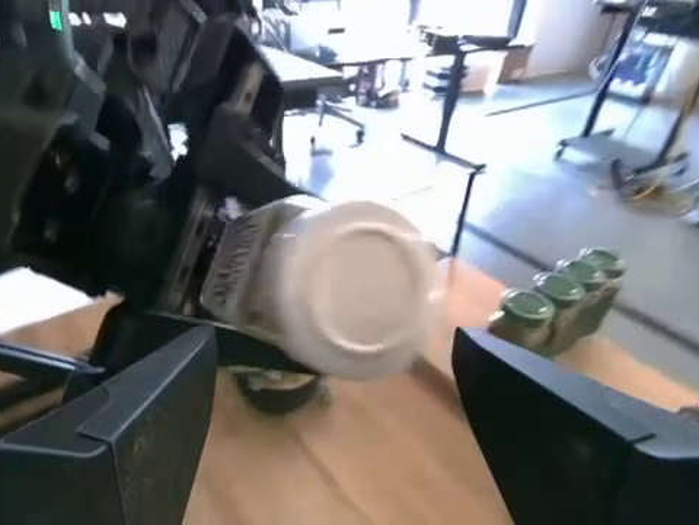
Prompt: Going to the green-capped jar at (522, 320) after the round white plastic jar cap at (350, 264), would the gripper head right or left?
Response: Right.

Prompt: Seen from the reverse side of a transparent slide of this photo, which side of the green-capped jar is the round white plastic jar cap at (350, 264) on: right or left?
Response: Right.

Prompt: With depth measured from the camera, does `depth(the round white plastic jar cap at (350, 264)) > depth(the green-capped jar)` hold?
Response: No.

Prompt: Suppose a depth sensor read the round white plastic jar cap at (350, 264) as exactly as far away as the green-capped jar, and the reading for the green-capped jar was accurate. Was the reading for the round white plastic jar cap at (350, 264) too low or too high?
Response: Too high.

